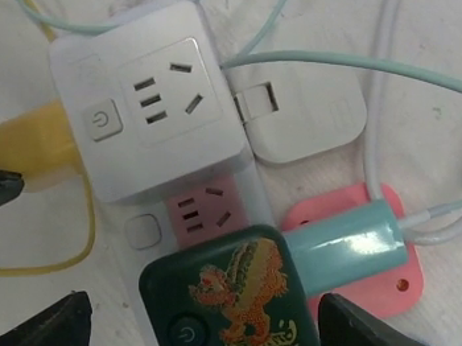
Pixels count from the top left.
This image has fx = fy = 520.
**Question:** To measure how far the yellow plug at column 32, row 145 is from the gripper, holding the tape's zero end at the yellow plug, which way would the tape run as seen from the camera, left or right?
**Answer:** right

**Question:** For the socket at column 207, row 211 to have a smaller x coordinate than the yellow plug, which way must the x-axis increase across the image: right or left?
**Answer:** left

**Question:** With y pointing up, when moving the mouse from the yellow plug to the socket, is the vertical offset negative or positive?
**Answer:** negative

